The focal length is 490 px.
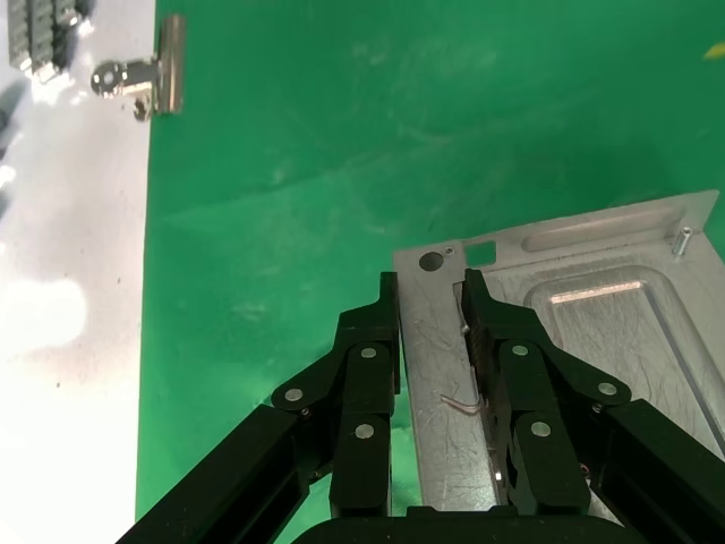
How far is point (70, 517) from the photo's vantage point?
45.6cm

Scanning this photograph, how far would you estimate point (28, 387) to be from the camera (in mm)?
505

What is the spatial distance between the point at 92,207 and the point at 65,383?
178 millimetres

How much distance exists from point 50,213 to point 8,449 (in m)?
0.24

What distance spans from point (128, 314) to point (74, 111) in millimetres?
263

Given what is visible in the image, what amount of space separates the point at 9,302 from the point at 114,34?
32.3 centimetres

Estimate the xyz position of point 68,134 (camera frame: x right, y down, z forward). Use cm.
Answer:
(-32.6, -15.3, 57.1)

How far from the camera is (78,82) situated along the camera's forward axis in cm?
59.2

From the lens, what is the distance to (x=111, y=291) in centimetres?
49.5

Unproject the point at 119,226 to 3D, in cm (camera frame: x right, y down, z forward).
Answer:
(-24.3, -4.6, 51.1)

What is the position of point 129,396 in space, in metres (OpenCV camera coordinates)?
(-0.212, 0.114, 0.464)

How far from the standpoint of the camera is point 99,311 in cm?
49.4

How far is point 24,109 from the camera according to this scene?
2.009ft

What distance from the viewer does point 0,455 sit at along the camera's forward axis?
50.0cm

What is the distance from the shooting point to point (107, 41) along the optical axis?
0.60 metres

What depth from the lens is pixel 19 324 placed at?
0.53m
